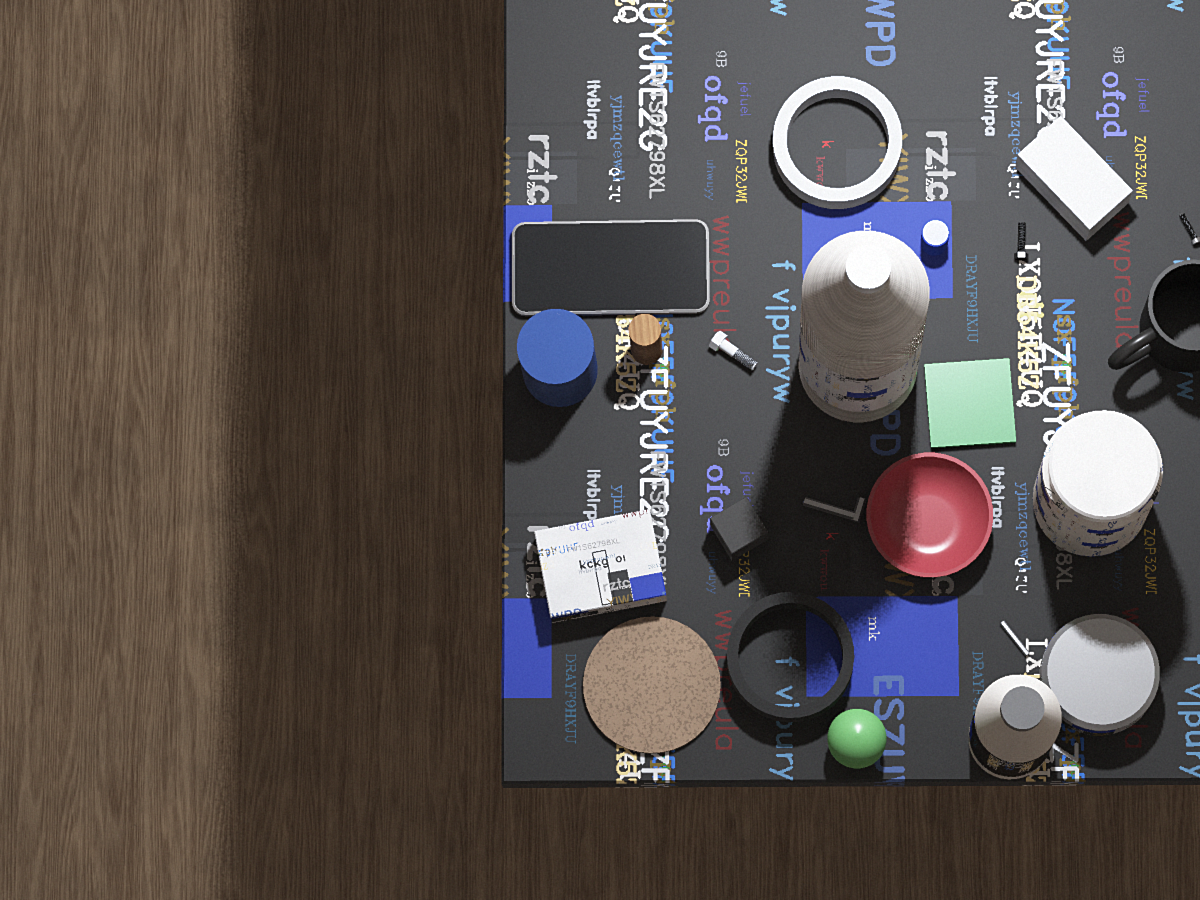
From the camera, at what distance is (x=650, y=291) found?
3.33 metres

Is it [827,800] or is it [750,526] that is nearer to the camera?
[750,526]

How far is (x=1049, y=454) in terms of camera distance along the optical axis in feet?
10.44

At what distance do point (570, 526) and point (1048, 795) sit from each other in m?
0.86

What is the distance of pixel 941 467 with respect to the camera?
3.29 m

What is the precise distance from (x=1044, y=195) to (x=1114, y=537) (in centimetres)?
28.2

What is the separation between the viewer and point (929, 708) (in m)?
3.27

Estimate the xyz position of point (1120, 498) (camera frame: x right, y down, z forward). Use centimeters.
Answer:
(36.5, 3.4, 315.6)

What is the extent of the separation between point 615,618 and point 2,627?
93.7 cm

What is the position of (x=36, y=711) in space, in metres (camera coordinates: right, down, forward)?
(-0.505, 0.234, 4.037)

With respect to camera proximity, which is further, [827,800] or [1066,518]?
[827,800]

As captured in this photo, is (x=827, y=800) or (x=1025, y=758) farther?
(x=827, y=800)

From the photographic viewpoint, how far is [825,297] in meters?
3.07

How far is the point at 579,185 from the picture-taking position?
3.36 meters

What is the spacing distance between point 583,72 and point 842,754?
1.814 feet

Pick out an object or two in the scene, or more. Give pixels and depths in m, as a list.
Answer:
- phone (611, 267): 3.337 m

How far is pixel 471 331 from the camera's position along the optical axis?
4.09 metres

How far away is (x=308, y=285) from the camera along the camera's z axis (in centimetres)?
410.4
